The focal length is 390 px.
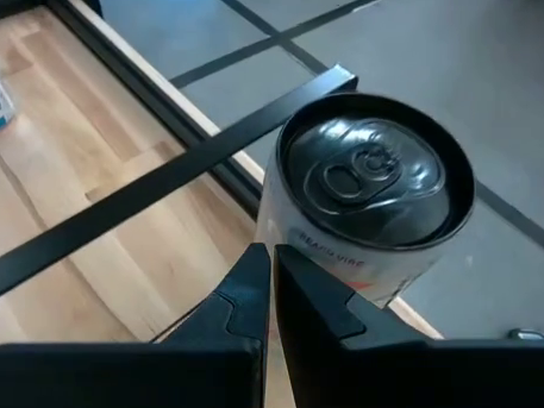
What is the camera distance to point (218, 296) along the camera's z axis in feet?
0.24

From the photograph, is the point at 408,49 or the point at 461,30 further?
the point at 461,30

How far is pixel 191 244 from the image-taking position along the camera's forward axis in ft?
1.00

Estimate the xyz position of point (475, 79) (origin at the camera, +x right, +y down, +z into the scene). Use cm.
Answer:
(92.9, -57.4, 182.6)

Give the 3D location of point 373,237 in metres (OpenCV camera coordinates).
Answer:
(0.025, 0.008, 0.099)

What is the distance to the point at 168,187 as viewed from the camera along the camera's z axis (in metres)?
0.12

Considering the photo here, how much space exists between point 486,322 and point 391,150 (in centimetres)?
129.6

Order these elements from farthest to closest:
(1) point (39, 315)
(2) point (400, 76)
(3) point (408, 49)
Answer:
(3) point (408, 49), (2) point (400, 76), (1) point (39, 315)

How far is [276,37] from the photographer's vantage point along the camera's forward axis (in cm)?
183.6

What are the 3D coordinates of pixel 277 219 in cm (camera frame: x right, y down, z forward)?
(0.1, 0.4, 10.9)

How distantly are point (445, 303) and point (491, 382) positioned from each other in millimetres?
1311

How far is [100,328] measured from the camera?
0.26m

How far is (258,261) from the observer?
3.61 inches

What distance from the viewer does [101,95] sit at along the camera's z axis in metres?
0.38

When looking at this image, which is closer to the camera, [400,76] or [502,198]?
[502,198]

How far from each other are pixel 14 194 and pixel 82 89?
5.32 inches

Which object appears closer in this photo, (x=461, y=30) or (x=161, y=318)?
(x=161, y=318)

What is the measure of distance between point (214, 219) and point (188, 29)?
1.74m

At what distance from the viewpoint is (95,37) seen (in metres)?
0.41

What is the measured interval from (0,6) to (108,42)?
0.15m

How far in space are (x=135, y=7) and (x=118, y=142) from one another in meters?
1.84

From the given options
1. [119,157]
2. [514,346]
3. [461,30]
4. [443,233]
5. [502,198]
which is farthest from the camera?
[461,30]

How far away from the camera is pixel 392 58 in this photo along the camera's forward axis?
183.8cm
